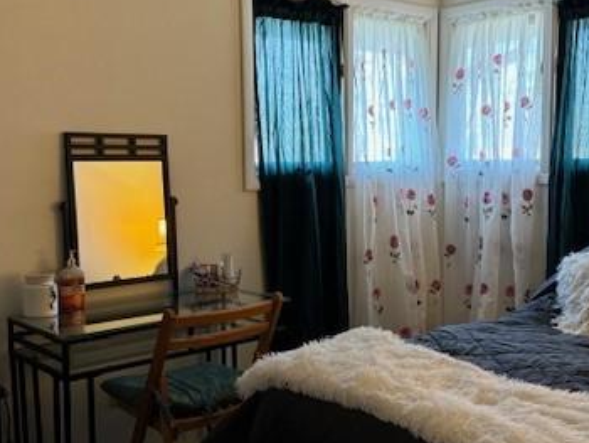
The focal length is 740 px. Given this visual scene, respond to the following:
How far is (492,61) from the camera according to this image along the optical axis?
4.00 meters

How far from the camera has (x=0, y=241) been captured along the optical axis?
280 cm

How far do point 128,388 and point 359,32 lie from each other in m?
2.19

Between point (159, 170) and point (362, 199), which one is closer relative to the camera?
point (159, 170)

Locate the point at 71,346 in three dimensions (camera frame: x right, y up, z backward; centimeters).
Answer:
(-77, -43, -260)

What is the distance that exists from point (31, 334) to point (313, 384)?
1.28 meters

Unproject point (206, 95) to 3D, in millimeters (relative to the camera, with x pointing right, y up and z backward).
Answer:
(-396, 567, -3344)

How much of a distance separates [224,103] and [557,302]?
1.69 metres

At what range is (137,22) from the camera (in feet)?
10.2

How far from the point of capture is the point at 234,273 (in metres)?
3.33

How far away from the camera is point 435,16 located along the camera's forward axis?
4.24m

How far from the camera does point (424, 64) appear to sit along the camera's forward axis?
421 cm

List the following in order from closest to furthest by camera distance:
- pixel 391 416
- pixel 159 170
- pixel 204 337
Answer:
1. pixel 391 416
2. pixel 204 337
3. pixel 159 170

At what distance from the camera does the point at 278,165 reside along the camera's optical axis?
11.7ft

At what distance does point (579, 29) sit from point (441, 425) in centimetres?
261

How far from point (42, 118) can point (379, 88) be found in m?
1.83

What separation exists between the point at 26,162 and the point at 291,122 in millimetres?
1289

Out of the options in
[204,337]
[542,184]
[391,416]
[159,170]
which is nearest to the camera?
[391,416]

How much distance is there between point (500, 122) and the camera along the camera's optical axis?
396 centimetres

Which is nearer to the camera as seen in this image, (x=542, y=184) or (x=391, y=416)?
(x=391, y=416)

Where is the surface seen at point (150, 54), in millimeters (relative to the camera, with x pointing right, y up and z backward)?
(-608, 706, -3158)

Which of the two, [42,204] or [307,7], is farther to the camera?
[307,7]

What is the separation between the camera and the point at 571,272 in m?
2.99
